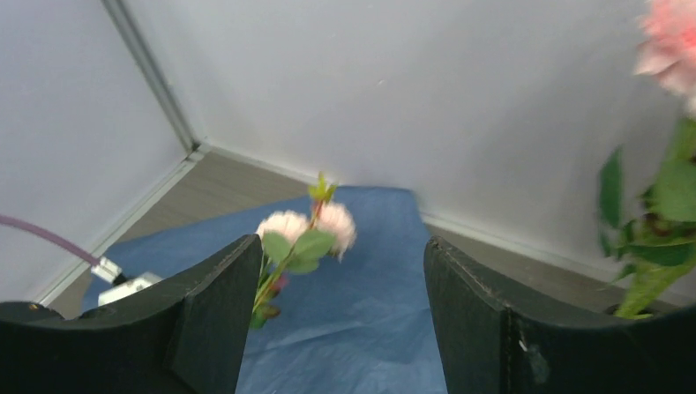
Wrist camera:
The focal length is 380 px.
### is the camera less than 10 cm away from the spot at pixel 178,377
Yes.

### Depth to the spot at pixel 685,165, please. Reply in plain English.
Maybe 21.6 cm.

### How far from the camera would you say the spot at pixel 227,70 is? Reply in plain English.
It's about 65.0 cm away.

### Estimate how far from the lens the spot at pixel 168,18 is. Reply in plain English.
62.5 cm.

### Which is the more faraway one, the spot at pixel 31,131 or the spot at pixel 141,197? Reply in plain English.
That's the spot at pixel 141,197.

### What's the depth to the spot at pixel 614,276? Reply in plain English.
Approximately 53.9 cm.

